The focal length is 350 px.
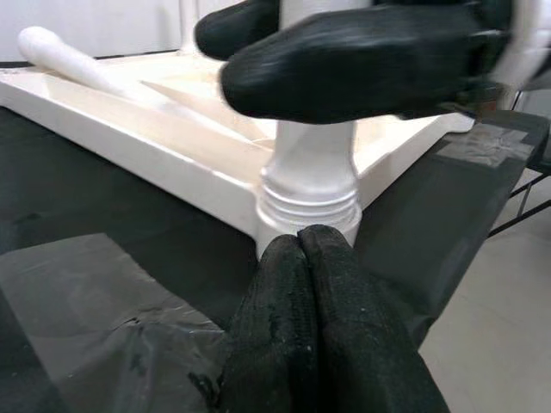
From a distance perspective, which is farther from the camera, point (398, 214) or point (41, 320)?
point (398, 214)

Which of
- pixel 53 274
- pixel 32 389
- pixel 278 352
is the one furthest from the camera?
pixel 53 274

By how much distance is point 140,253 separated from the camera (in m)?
0.200

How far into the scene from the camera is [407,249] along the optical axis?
227 mm

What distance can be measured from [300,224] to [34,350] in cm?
12.6

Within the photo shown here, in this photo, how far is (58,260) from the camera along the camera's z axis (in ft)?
0.628

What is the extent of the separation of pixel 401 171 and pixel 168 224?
19.9cm

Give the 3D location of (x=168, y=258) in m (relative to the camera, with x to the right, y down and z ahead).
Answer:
(-0.064, 0.031, 0.198)

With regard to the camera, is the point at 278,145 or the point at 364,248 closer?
the point at 278,145

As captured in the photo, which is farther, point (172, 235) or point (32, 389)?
point (172, 235)

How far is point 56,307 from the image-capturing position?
0.539ft

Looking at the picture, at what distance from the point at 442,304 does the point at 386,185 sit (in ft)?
0.372

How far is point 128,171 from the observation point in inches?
11.25

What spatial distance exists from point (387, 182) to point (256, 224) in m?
0.133

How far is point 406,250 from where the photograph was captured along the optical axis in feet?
0.742

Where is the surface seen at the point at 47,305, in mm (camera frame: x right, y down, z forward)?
(-111, 48, 165)

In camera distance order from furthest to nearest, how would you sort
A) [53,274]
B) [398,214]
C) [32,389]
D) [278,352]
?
[398,214]
[53,274]
[32,389]
[278,352]

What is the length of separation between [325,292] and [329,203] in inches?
4.06

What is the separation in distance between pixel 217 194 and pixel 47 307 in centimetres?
10.6

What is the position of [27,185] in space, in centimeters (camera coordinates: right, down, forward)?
(-19.0, -1.4, 26.0)

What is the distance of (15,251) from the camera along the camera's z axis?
0.196 meters

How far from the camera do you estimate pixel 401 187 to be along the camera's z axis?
0.301m

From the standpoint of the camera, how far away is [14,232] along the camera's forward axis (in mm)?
211
